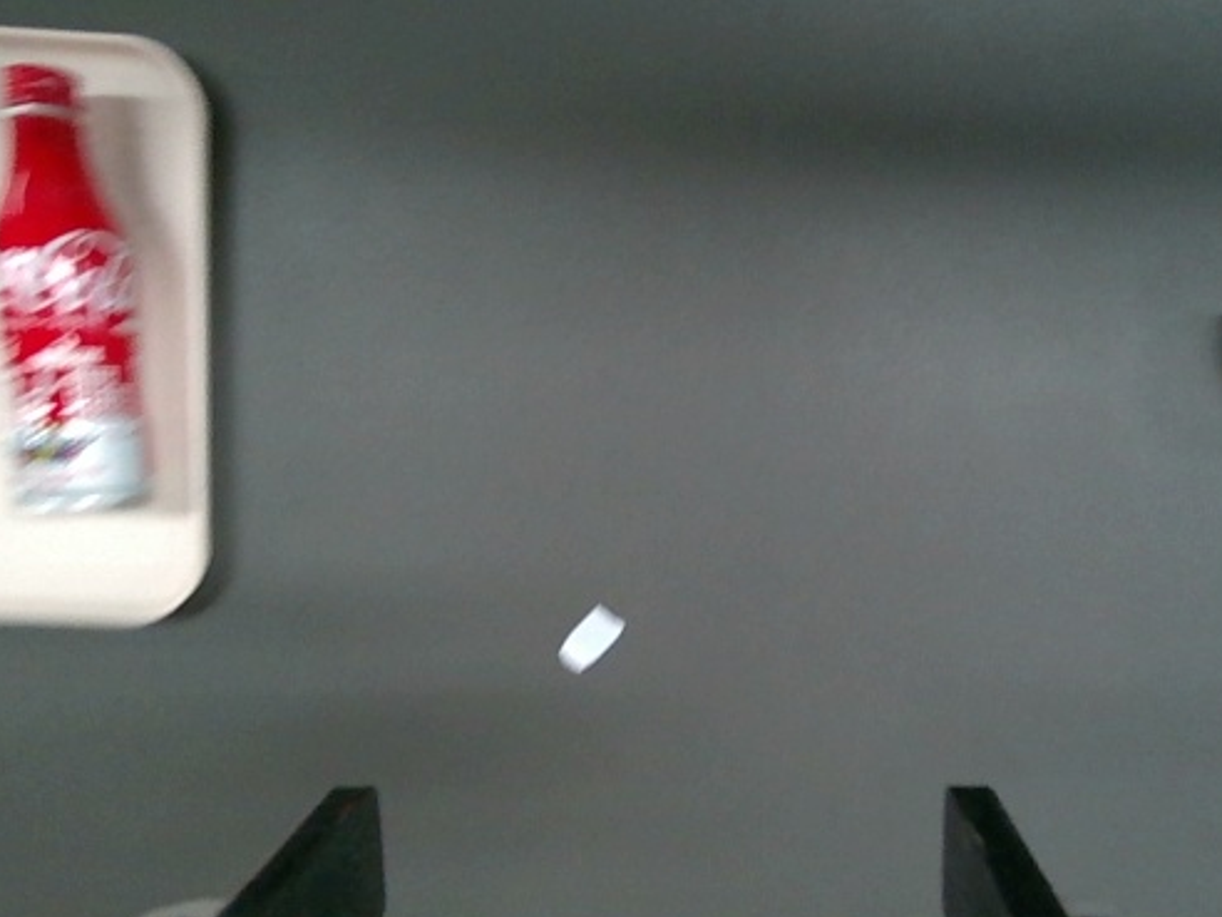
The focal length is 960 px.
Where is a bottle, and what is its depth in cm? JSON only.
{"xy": [63, 277], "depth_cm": 40.8}
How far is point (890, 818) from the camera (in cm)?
48.1
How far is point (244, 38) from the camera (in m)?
0.438
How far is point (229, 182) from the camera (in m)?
0.444
